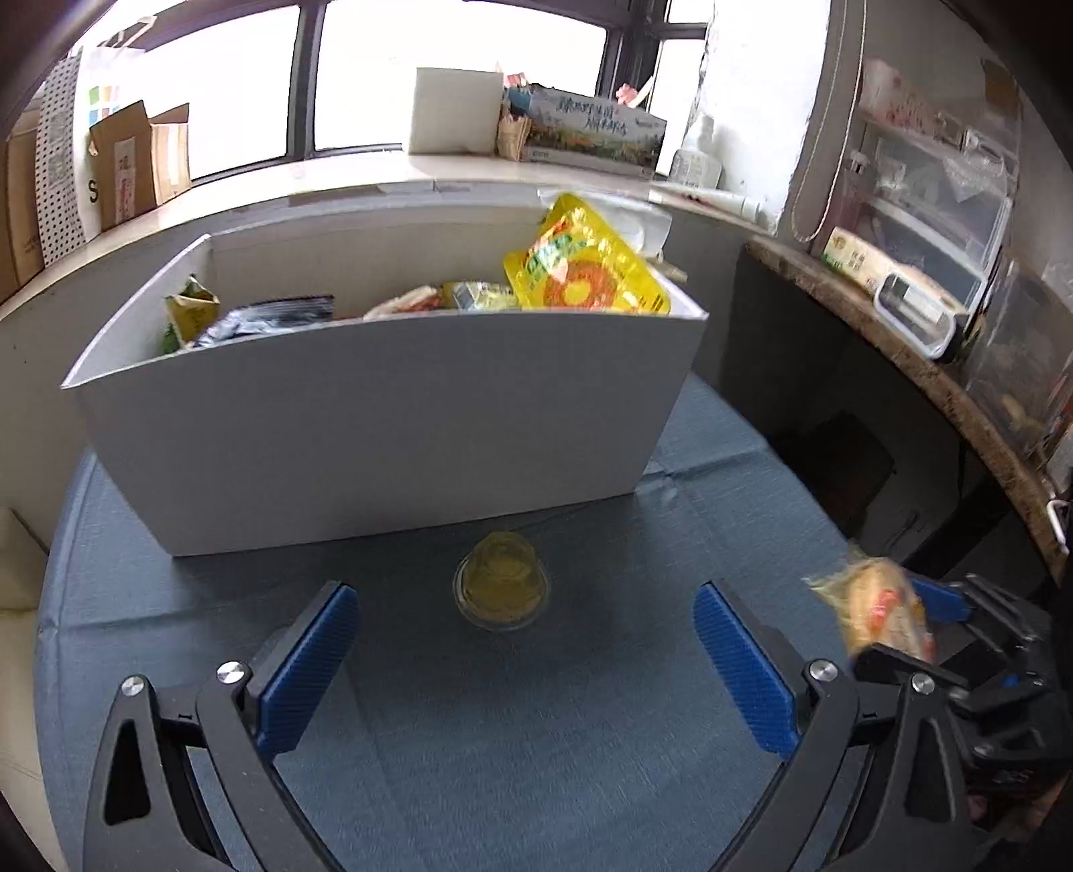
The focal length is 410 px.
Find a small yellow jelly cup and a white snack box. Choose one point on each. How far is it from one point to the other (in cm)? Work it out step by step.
Small yellow jelly cup: pixel (501, 587), depth ~ 18.3 cm
White snack box: pixel (376, 410), depth ~ 14.5 cm
Difference in the image plane ~ 8.8 cm
Depth difference = 18.3 - 14.5 = 3.8 cm
Straight-line distance = sqrt(difference in the image plane**2 + depth difference**2) = sqrt(8.8**2 + 3.8**2) = 9.6 cm
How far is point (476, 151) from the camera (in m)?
0.587
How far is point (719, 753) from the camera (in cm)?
14.2
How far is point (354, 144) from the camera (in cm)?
62.8
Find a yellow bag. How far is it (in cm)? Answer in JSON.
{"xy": [584, 259], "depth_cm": 22.5}
